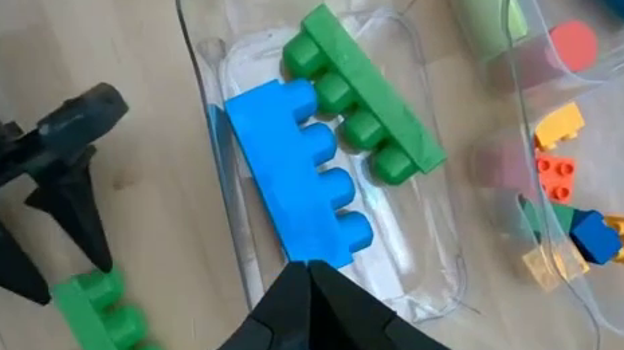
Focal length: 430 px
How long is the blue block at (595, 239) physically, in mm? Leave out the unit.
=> 33
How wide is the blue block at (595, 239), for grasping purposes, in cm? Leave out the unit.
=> 2
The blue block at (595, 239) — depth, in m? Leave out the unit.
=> 0.28
